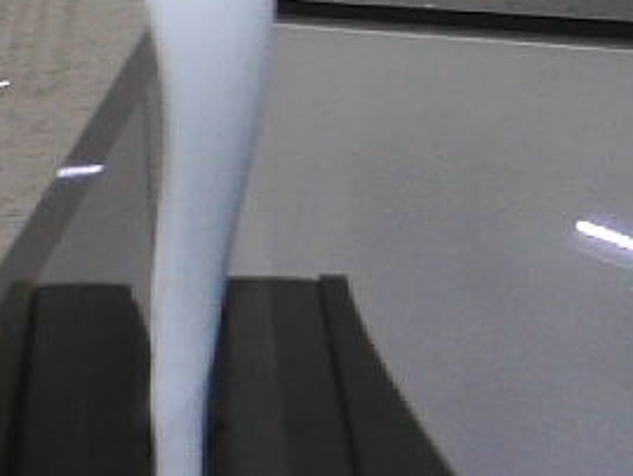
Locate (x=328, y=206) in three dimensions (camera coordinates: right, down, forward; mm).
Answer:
(9, -24, 922)

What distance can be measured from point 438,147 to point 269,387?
0.785 m

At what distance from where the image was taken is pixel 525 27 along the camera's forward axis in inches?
32.17

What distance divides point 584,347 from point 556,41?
0.265 m

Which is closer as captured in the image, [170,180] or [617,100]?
[170,180]

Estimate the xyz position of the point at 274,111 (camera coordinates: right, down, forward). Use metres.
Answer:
(-0.031, -0.093, 0.873)

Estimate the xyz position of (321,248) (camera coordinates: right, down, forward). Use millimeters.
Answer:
(4, 9, 946)

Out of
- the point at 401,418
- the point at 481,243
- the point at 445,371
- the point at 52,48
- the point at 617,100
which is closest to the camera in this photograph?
the point at 401,418

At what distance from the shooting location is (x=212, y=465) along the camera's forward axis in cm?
9.5

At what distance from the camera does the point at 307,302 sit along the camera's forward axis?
113 millimetres

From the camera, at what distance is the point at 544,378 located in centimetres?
99.0

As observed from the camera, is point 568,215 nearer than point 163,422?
No

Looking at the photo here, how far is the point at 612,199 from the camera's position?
0.882 meters

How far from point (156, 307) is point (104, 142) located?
0.522 metres

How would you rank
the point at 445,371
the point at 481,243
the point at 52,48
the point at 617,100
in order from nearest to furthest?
the point at 52,48 → the point at 617,100 → the point at 481,243 → the point at 445,371

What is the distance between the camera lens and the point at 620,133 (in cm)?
85.0

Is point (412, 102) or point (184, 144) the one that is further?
point (412, 102)

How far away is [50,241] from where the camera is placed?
0.559 meters

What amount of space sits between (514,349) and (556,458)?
117 millimetres

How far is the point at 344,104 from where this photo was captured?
34.10 inches

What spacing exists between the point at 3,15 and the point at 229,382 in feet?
2.193

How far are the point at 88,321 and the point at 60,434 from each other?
1.7cm

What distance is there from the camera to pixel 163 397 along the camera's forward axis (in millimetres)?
104
